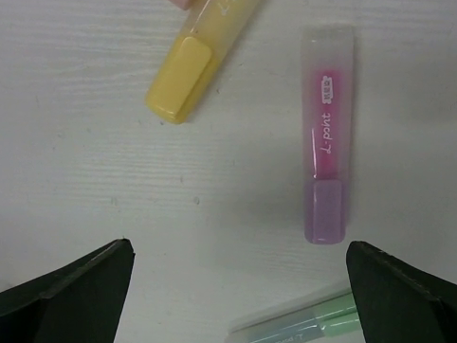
Which way must the pink highlighter at (328, 46) move, left or right in the image, to line up with the gripper?
A: right
B: left
Answer: B
If the yellow highlighter at (227, 1) stays put, which way does the pink highlighter at (328, 46) go to reach it, right or left?
A: right
B: left
Answer: B
